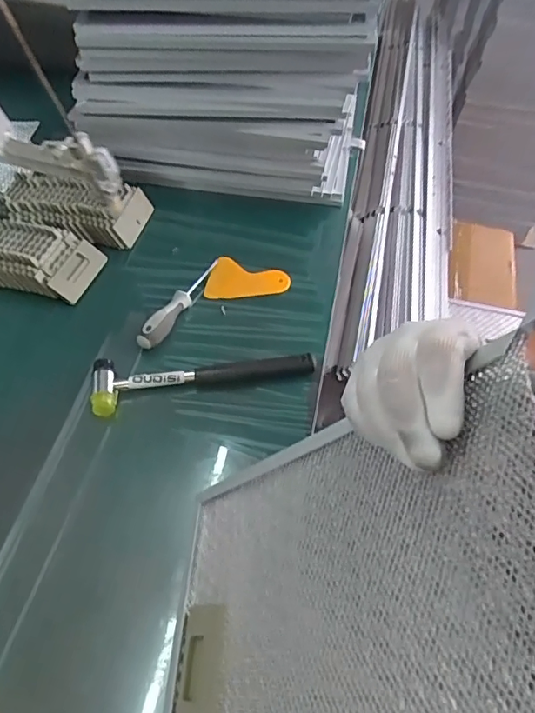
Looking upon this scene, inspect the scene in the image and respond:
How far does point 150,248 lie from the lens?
2.729ft

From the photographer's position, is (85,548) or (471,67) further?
(471,67)

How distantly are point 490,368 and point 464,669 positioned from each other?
0.462ft

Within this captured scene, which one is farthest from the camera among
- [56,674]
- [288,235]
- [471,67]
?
[471,67]

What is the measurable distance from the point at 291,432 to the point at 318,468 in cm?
85.7

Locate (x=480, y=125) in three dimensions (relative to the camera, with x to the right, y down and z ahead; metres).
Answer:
(0.562, -0.615, 1.412)

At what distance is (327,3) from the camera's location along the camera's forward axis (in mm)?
535

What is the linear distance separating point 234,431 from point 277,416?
4.53 inches

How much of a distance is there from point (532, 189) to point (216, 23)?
1.289m

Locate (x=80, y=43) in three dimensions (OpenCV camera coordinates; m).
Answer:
(-0.217, -0.364, 0.579)

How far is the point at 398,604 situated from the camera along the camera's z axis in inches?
11.43

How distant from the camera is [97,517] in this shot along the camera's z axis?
1019 mm

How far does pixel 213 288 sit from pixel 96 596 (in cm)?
69.1

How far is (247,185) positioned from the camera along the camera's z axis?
0.708 metres

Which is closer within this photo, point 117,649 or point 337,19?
point 337,19

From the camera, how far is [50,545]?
0.967 meters

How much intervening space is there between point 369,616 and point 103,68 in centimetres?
62.9

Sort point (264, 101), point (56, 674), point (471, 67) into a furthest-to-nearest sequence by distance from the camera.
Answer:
point (471, 67) > point (56, 674) > point (264, 101)

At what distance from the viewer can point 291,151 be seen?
65.8 centimetres

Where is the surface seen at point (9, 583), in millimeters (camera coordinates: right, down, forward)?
(-460, 401, 918)

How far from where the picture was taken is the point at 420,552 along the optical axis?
291mm

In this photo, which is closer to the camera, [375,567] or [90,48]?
[375,567]

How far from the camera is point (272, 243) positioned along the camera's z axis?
78.5cm
